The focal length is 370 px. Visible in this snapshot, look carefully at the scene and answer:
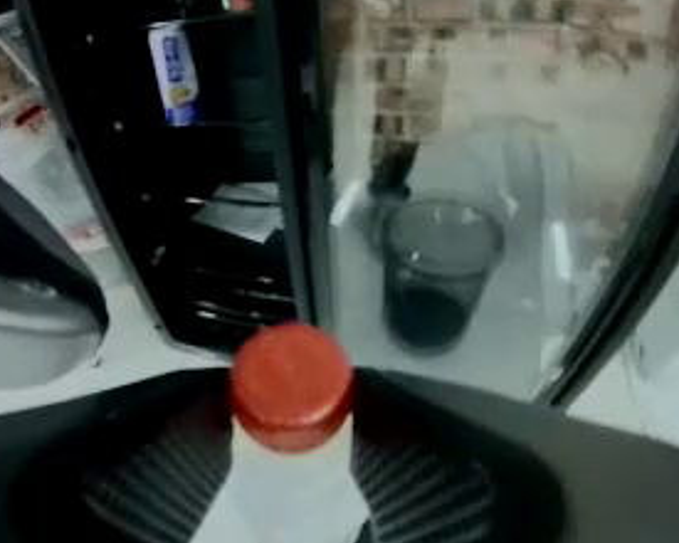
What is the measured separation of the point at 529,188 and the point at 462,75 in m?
0.120

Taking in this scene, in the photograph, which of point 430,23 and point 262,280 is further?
point 262,280

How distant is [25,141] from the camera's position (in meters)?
0.632

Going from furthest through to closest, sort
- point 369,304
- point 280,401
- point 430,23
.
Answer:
point 369,304 > point 430,23 > point 280,401

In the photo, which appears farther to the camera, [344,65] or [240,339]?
[240,339]

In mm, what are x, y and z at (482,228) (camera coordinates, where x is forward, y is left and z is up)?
(356, -140, 39)

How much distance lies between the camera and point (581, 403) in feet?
2.250

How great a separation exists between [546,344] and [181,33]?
1.952 ft

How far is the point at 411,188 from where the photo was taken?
0.343 meters

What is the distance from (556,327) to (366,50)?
0.368m

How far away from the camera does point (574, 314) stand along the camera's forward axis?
0.396 m

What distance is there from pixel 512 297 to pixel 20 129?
3.418 ft

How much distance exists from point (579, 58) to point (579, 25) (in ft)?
0.080

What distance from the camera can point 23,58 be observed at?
0.487 meters

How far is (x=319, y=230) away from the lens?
0.383 m

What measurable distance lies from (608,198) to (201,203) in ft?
2.350

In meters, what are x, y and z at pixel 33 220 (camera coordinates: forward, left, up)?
(0.084, 0.086, 0.011)

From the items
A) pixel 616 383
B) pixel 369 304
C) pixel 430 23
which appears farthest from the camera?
pixel 616 383

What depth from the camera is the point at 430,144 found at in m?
0.307

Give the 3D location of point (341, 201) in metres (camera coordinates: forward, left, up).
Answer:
(0.366, -0.003, 0.069)

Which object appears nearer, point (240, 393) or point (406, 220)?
point (240, 393)

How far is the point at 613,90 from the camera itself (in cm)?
23.7

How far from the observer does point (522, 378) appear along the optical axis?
19.86 inches
